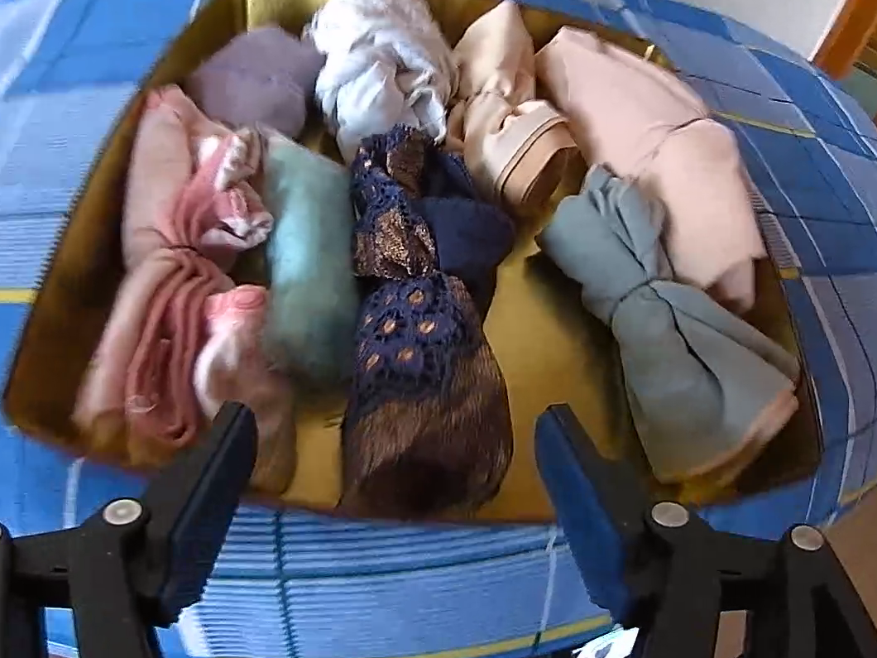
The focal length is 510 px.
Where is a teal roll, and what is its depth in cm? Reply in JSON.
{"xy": [308, 259], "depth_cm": 17.8}
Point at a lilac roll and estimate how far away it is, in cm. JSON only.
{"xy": [257, 85], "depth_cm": 22.5}
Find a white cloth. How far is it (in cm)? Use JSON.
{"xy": [380, 69], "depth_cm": 22.1}
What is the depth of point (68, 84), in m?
0.259
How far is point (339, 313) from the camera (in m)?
0.169
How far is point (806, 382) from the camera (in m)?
0.148
